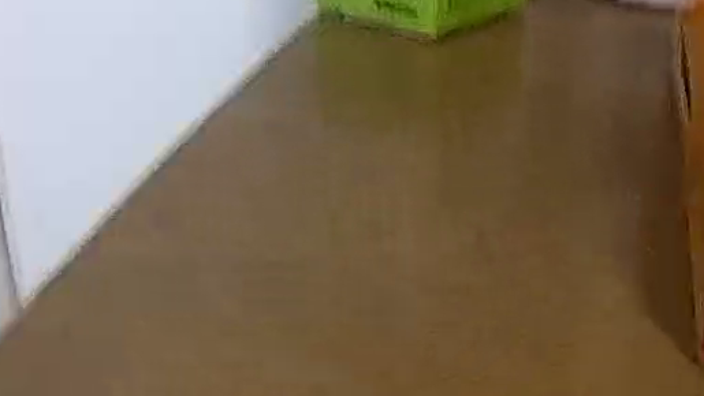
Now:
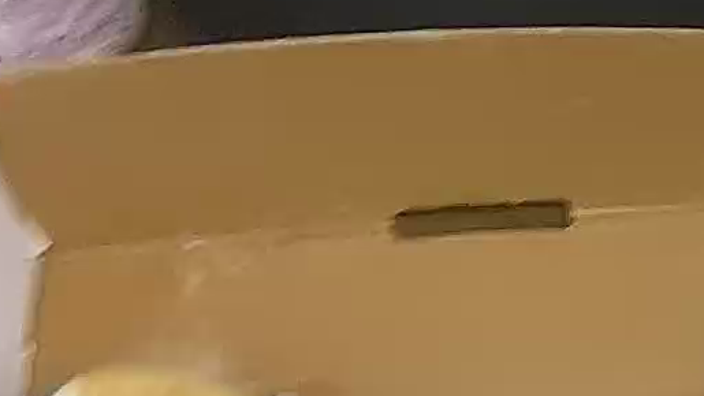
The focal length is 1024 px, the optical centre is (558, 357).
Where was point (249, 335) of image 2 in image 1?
out of view
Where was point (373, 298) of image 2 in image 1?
out of view
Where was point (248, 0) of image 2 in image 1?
out of view
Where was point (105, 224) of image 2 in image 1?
out of view
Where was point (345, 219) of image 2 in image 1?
out of view
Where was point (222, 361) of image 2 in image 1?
out of view
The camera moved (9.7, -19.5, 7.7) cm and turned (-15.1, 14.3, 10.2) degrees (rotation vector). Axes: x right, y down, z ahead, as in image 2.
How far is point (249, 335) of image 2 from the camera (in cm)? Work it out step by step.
Match in image 1: out of view, so can't triangulate
Depth ≈ 28.6 cm
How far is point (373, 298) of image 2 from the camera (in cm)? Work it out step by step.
Match in image 1: out of view, so can't triangulate
Depth ≈ 30.2 cm
